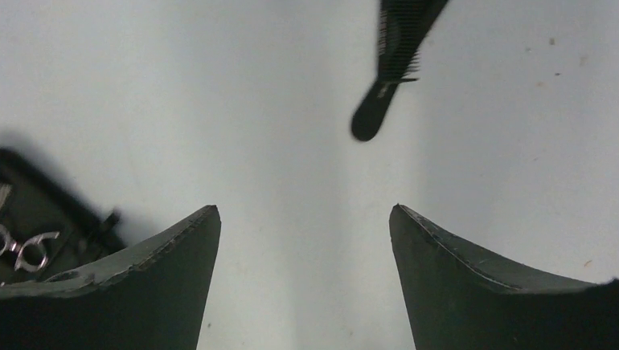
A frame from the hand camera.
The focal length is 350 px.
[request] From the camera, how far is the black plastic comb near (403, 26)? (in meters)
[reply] About 0.24 meters.
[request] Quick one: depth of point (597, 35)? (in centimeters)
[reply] Roughly 24 centimeters.
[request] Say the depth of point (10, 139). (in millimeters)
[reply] Somewhere near 277 millimeters.
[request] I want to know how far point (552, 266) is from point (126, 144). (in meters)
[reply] Roughly 0.34 meters in a straight line.
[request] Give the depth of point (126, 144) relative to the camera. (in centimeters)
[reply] Maybe 27 centimeters.
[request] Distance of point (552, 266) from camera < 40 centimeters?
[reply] Yes.
